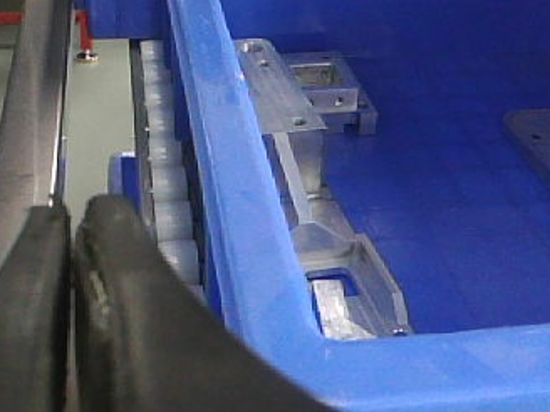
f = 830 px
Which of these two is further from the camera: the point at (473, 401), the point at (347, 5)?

the point at (347, 5)

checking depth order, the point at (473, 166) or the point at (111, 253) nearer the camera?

the point at (111, 253)

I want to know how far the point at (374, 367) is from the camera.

0.18 meters

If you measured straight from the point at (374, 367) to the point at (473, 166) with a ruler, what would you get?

0.35 meters

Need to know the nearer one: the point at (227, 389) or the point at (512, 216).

the point at (227, 389)

